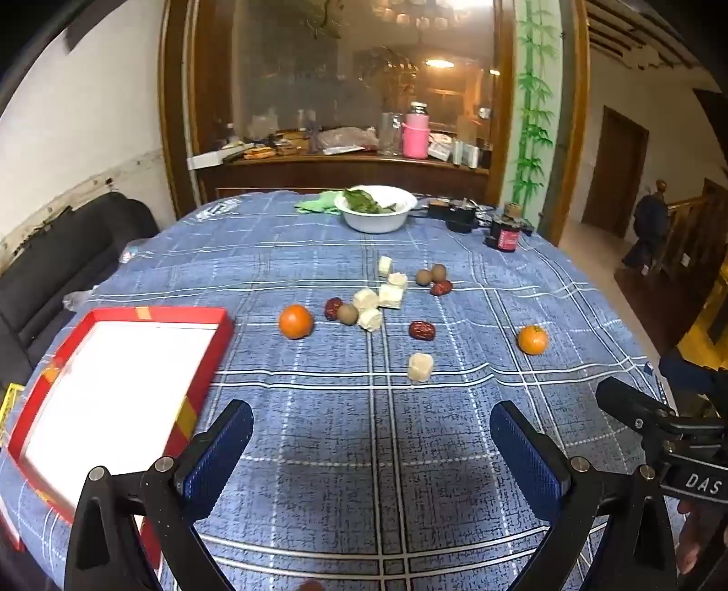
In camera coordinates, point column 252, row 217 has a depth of 57.0 cm.
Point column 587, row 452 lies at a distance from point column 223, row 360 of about 35.2 cm.
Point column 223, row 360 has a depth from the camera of 24.8 cm.
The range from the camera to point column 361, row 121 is 93.2 cm.
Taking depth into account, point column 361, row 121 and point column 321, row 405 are 104.3 cm apart.
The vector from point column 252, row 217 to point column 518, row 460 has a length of 62.2 cm.
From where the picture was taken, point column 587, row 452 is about 15.6 cm away.
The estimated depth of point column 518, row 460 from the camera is 7.1 cm.
